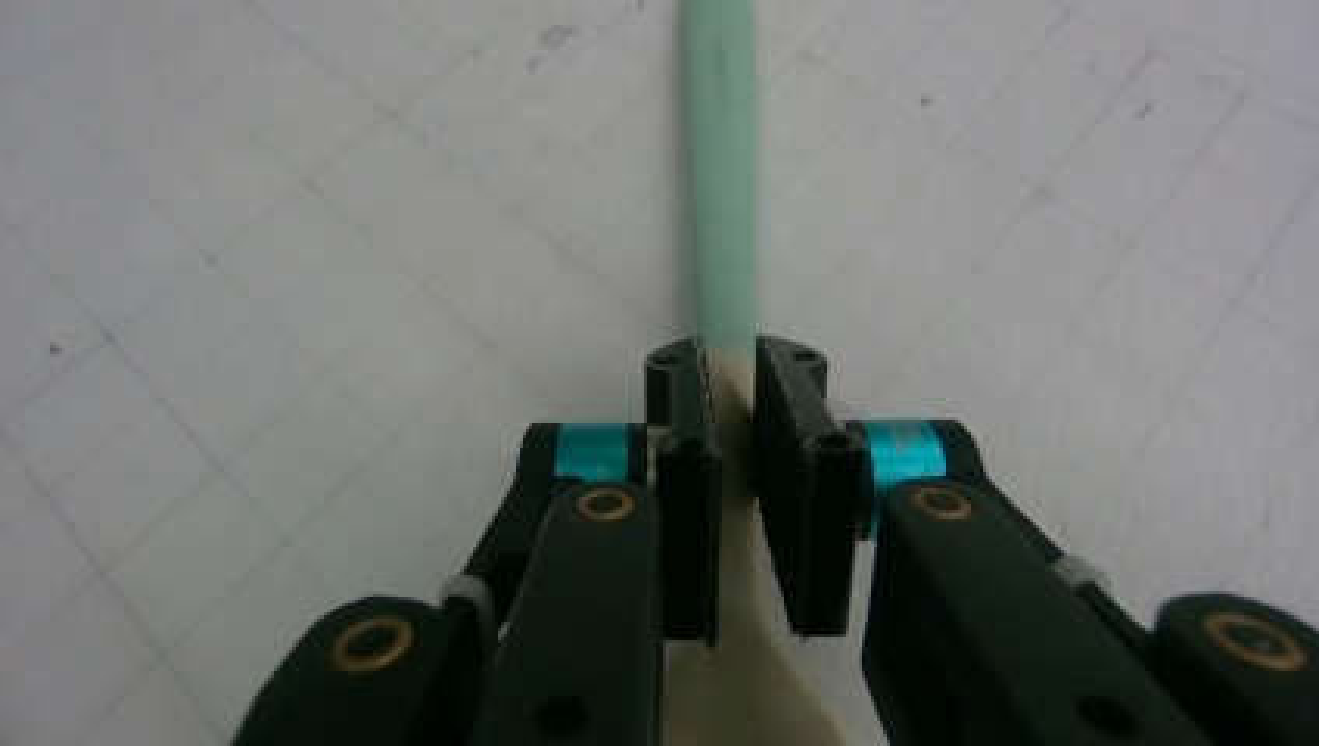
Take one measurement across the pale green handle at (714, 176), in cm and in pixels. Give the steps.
Real size ≈ 1.3 cm
Edge pixels: (689, 177), (754, 176)
Size in pixels = √((754 - 689)² + (177 - 176)²) = 65 px
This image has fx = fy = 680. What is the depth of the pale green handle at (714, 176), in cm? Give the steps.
Distance = focal length · real size / size in pixels = 680 · 1.3 / 65 = 13.6 cm
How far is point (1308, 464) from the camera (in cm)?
11.2
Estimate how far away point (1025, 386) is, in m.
0.119
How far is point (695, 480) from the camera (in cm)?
7.3
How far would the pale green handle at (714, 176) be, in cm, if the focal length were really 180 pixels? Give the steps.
Distance = focal length · real size / size in pixels = 180 · 1.3 / 65 = 3.6 cm
